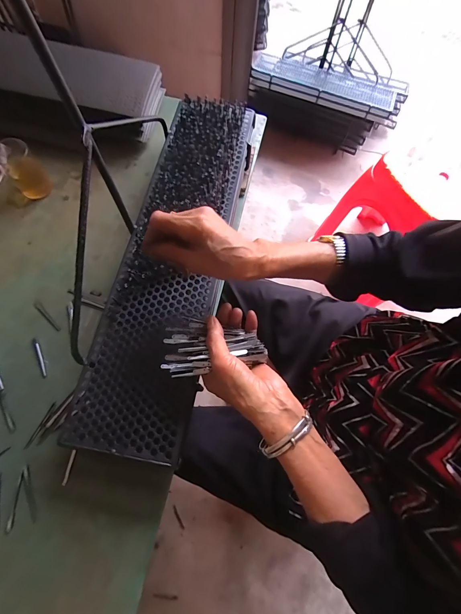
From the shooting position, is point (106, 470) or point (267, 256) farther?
point (106, 470)

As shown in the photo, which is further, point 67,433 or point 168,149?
point 168,149

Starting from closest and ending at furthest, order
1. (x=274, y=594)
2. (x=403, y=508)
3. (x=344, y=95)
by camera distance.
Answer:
(x=403, y=508), (x=274, y=594), (x=344, y=95)

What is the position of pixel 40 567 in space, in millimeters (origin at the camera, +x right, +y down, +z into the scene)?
(-230, 316, 343)

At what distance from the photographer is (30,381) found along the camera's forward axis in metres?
0.41

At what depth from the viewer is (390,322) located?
42.5 centimetres

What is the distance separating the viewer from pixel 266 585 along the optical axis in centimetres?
82.0

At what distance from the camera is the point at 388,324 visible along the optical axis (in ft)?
1.39

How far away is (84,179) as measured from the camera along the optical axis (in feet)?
0.96

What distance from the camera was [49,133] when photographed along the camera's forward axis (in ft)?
1.80

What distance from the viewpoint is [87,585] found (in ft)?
1.11

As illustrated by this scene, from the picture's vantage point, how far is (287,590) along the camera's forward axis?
832 mm

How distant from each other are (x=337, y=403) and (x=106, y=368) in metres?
0.30

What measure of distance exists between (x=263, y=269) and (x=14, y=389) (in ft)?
1.29

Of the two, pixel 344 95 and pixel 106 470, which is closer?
pixel 106 470

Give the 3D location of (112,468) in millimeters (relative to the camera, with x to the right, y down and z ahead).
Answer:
(-158, 215, 376)

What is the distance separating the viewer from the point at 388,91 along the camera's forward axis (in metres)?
1.29

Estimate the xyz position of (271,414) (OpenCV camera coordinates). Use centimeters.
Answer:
(3.9, 10.4, 27.3)

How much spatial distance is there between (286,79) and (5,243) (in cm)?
135.4

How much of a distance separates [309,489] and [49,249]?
524mm

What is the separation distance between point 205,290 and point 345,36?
5.415 ft

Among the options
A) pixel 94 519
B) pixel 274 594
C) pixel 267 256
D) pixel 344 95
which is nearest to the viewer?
pixel 267 256

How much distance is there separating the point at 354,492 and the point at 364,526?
0.084 feet
